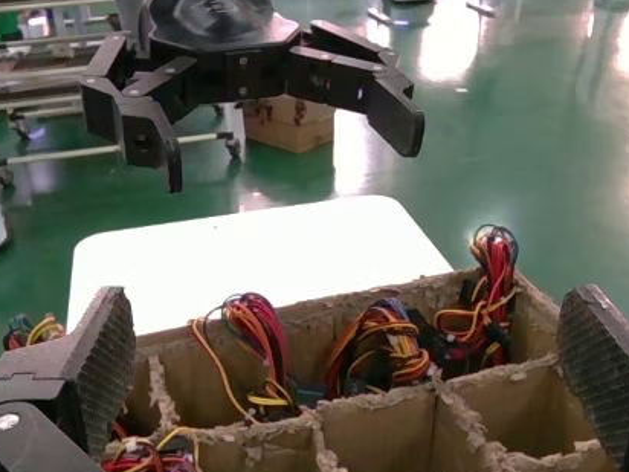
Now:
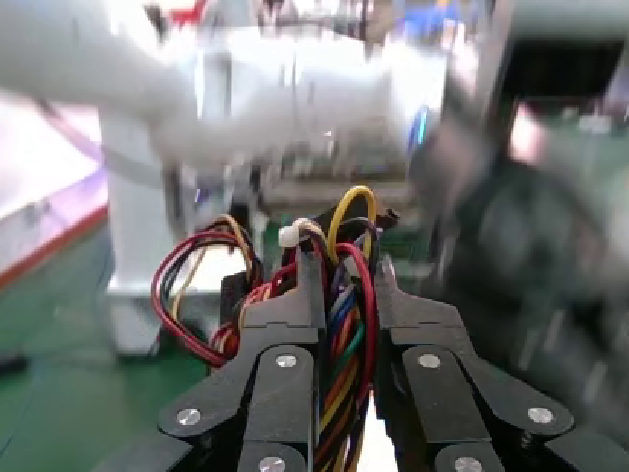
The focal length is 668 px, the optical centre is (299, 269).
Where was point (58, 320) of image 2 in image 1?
out of view
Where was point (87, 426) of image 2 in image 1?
out of view
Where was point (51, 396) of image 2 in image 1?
out of view
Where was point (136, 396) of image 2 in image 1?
out of view
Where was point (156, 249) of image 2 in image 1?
out of view
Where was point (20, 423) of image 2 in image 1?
out of view
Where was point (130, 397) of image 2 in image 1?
out of view
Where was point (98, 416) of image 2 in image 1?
out of view
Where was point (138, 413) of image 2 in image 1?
out of view
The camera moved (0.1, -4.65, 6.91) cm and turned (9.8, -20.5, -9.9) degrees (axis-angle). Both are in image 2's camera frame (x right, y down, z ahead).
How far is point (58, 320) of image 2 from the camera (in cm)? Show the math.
Same point in image 1: out of view, so can't triangulate
Depth by eye ≈ 292.2 cm
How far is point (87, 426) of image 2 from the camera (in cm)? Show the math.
Same point in image 1: out of view, so can't triangulate
Depth by eye ≈ 217.5 cm
